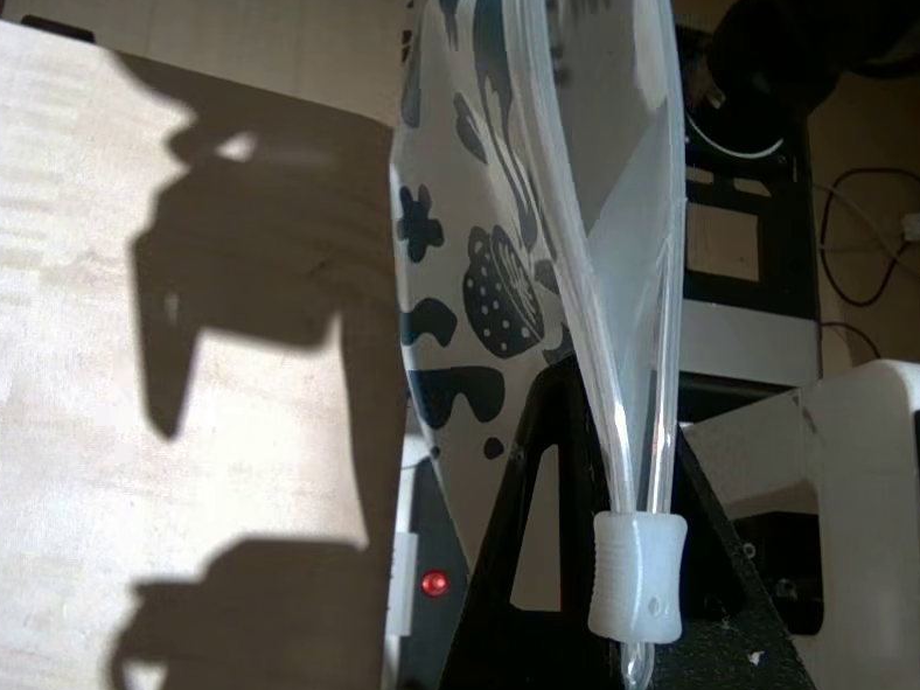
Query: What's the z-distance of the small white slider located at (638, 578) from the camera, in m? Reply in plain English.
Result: The small white slider located at (638, 578) appears at a camera distance of 0.069 m.
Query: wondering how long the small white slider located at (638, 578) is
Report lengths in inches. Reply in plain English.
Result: The physical length of the small white slider located at (638, 578) comes to roughly 0.5 in.
